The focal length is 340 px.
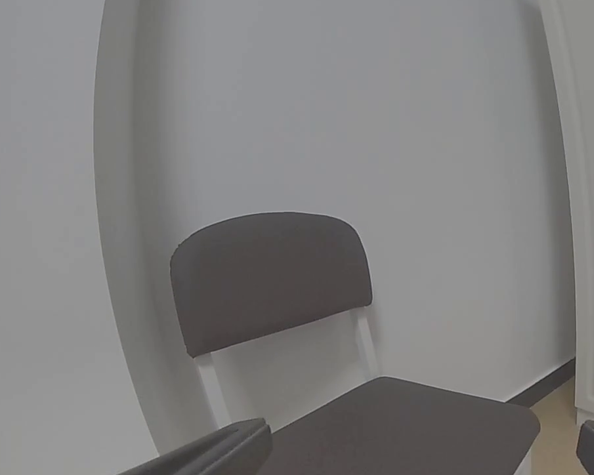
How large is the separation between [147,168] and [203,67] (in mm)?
244

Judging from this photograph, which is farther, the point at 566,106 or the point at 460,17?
the point at 460,17

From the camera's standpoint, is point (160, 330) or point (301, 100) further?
point (301, 100)

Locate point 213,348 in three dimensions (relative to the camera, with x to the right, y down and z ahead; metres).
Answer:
(-0.137, 0.169, 0.538)

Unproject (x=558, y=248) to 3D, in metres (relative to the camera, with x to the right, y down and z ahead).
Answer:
(0.963, 0.033, 1.015)

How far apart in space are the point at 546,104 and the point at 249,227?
1188mm

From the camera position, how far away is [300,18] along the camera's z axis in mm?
781

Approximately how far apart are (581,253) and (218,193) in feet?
3.153

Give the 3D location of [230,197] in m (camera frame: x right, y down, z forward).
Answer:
(-0.142, -0.083, 0.748)

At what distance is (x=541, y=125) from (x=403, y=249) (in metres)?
0.769

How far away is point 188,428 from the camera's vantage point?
2.211 ft

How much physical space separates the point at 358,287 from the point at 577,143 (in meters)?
0.733

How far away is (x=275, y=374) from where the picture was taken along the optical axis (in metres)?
0.754

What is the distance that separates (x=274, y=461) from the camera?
0.465 meters

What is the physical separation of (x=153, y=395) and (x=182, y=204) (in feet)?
1.223

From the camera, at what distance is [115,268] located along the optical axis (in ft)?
1.561

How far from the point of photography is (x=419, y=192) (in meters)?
0.861

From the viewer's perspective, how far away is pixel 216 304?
0.544m

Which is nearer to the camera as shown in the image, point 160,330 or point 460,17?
point 160,330

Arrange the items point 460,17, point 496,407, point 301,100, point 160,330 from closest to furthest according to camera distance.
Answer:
1. point 496,407
2. point 160,330
3. point 301,100
4. point 460,17

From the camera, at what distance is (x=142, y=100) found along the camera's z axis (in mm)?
704

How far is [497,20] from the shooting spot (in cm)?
94.6

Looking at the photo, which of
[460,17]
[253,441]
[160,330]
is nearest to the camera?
[253,441]
